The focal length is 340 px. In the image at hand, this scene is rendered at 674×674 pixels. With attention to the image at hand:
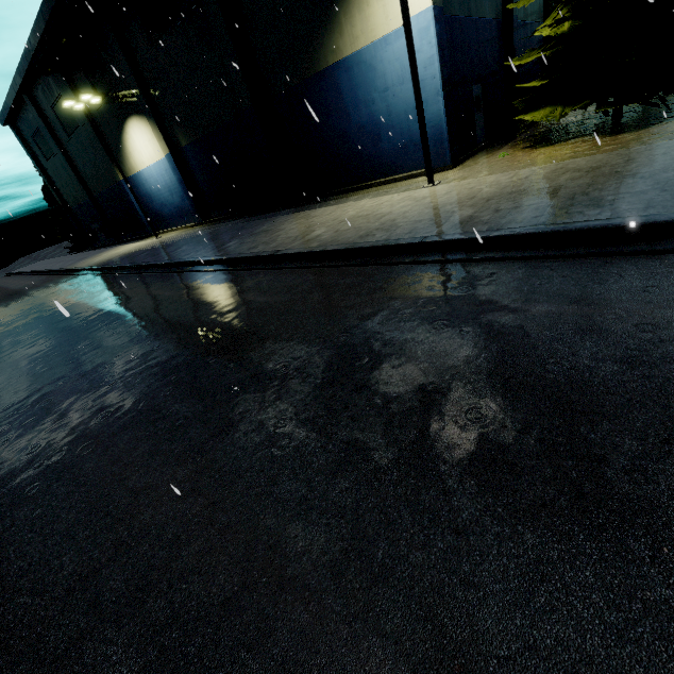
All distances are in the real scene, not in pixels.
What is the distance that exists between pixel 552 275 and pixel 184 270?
38.2ft

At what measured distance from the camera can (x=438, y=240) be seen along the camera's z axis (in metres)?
6.30

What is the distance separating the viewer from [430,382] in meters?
3.47

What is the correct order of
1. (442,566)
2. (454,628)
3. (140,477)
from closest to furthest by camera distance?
(454,628) < (442,566) < (140,477)

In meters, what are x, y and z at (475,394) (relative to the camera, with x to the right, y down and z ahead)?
(1.28, 0.54, 3.14)

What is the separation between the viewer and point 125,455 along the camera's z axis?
393 cm

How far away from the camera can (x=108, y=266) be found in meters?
19.1

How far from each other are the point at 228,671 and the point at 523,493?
6.77 feet

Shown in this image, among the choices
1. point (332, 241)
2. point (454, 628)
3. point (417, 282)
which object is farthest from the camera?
point (332, 241)

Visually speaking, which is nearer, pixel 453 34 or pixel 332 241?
pixel 332 241

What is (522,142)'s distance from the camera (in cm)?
1439

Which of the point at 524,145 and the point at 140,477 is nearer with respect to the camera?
the point at 140,477

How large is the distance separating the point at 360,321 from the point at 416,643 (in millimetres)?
3765

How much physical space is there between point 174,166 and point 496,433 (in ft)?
95.4

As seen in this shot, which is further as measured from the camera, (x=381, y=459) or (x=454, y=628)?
(x=381, y=459)

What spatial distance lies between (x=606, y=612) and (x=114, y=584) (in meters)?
3.19

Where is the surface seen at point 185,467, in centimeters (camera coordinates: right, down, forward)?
(-154, 133, 346)

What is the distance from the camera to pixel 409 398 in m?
3.36

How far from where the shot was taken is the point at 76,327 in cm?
1005

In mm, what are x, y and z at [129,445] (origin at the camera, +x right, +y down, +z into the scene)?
(-2490, 1308, 4078)

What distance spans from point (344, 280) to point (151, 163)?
28631 millimetres

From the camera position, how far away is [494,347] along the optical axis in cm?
365

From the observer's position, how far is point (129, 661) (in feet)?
6.89
